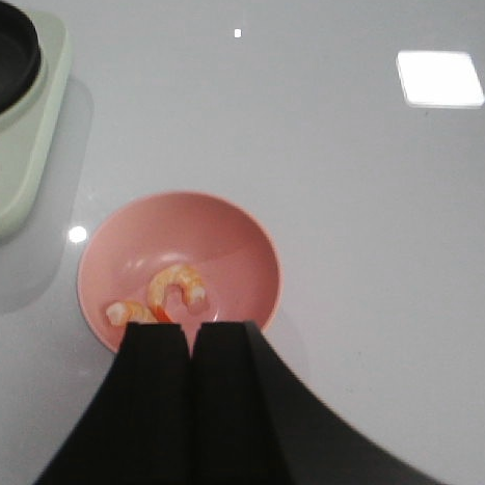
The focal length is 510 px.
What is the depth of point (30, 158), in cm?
39.6
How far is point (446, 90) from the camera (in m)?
0.510
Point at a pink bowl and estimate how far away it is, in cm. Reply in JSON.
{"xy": [160, 231], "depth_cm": 38.9}
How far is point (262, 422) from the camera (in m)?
0.080
